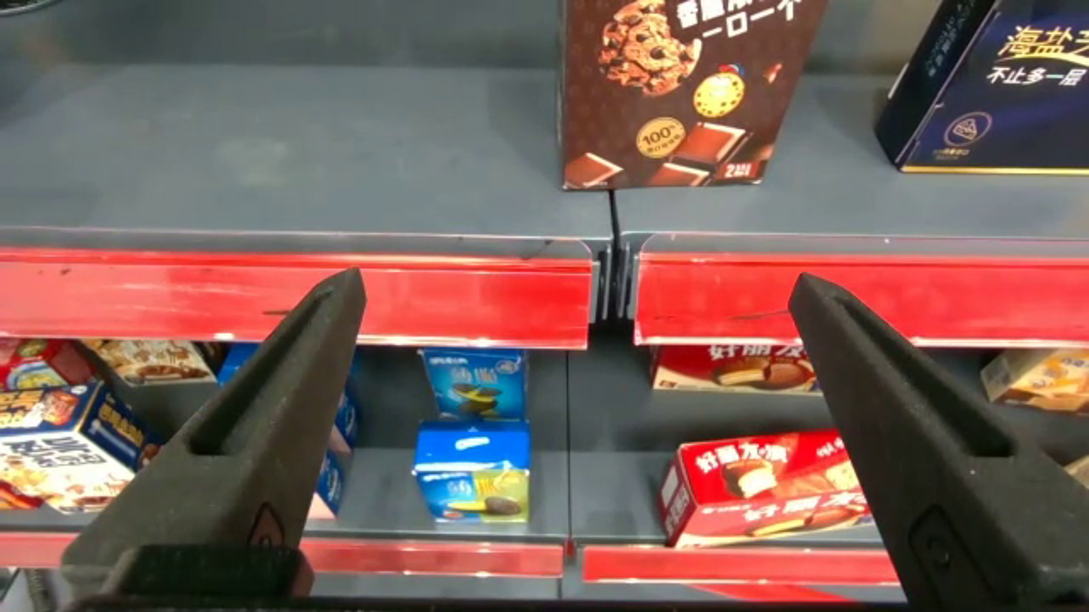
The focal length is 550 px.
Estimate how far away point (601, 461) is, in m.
0.63
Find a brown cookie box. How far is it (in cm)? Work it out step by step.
Location: (691, 85)
Edges: (560, 95), (792, 95)
Apparent size = 792 - 560 = 232 px
Physical size ≈ 9.7 cm
Distance = focal length × physical size / apparent size = 550 × 9.7 / 232 = 23.0 cm
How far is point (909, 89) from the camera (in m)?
0.26
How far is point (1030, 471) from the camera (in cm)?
7.4
